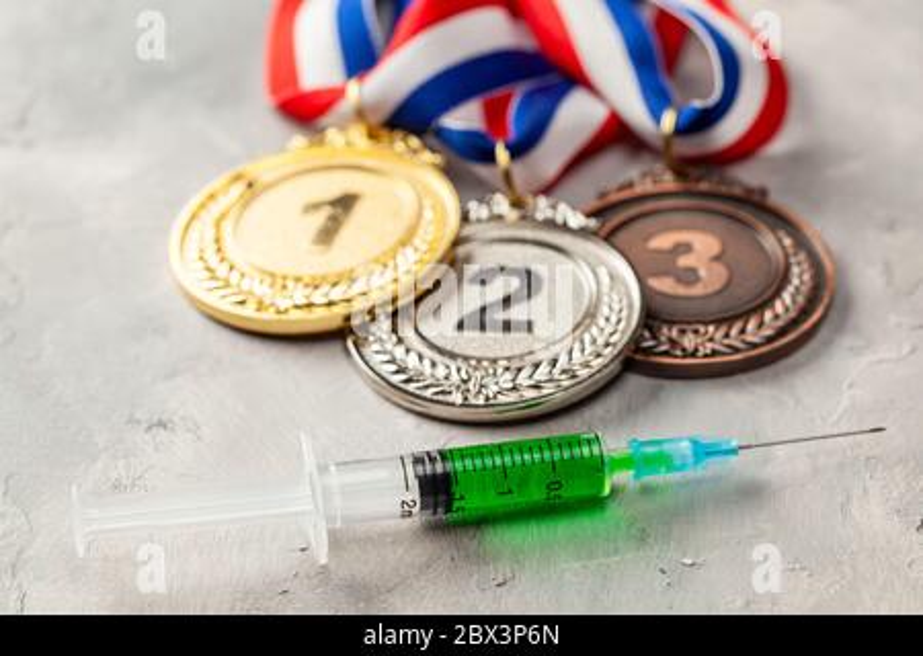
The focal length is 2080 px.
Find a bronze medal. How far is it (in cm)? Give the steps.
Location: (716, 271)
Edge pixels: (606, 193), (805, 341)
Apparent span = sqrt((805 - 606)^2 + (341 - 193)^2) = 248 px
Actual span: about 4.3 cm
Depth = focal length * actual span / apparent span = 2080 * 4.3 / 248 = 36.1 cm
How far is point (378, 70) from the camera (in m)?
0.400
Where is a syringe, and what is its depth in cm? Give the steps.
Location: (425, 484)
Edge pixels: (74, 527), (880, 429)
Apparent span = sqrt((880 - 74)^2 + (527 - 429)^2) = 812 px
Actual span: about 12.6 cm
Depth = focal length * actual span / apparent span = 2080 * 12.6 / 812 = 32.3 cm
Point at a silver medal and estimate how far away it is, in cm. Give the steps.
Location: (507, 318)
Edge pixels: (374, 386), (624, 261)
Apparent span = sqrt((624 - 374)^2 + (386 - 261)^2) = 280 px
Actual span: about 4.7 cm
Depth = focal length * actual span / apparent span = 2080 * 4.7 / 280 = 34.9 cm
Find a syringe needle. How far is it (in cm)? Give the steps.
Location: (809, 439)
Edge pixels: (739, 447), (885, 429)
Apparent span = sqrt((885 - 739)^2 + (447 - 429)^2) = 147 px
Actual span: about 2.4 cm
Depth = focal length * actual span / apparent span = 2080 * 2.4 / 147 = 34.0 cm
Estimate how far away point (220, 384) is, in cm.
35.2
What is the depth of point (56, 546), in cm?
32.3
